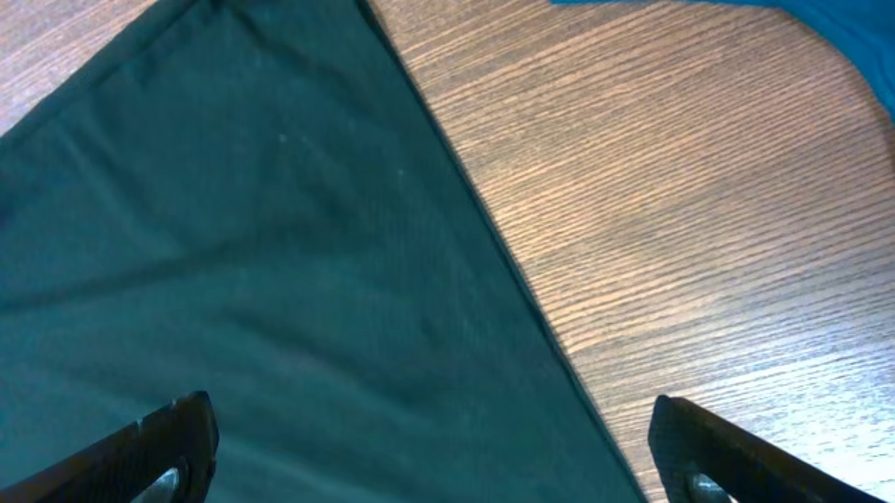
The distance from the fingertips to the blue cloth @ x=862, y=28 is 22 centimeters.
